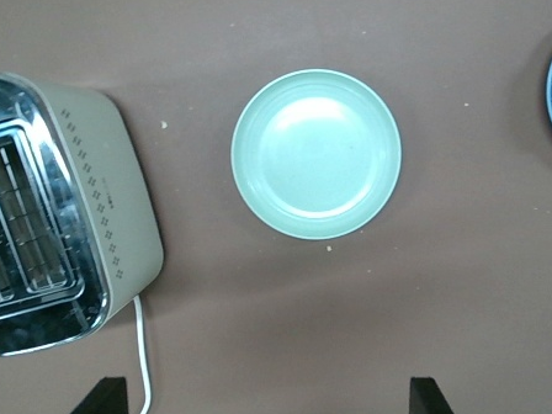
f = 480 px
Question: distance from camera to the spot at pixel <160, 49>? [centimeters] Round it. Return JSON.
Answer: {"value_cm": 58}

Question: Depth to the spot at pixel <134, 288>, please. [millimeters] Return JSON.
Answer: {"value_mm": 510}

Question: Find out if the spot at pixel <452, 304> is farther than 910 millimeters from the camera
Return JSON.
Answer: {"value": false}

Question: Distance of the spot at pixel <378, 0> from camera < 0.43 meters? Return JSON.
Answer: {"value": false}

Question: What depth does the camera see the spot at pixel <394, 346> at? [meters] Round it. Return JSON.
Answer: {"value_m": 0.61}

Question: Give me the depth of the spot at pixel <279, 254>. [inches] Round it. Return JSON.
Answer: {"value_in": 24}

